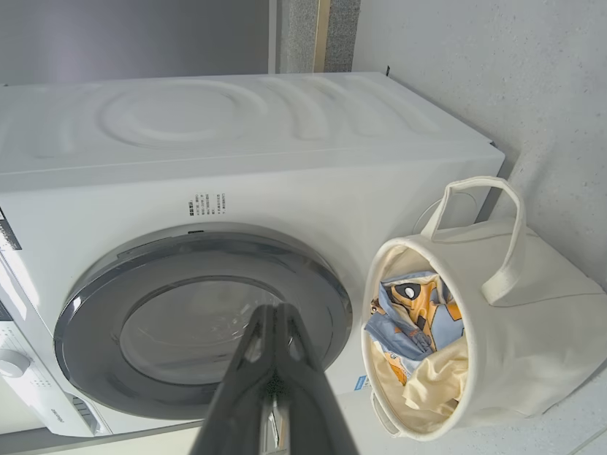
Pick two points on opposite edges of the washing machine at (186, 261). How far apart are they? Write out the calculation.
True span ≈ 67.9 cm
Edge pixels: (178, 78), (193, 420)
Apparent span = √((193 − 178)² + (420 − 78)²) = 342 px
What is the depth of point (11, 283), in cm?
48.0
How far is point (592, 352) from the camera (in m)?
0.383
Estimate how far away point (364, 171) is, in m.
0.483
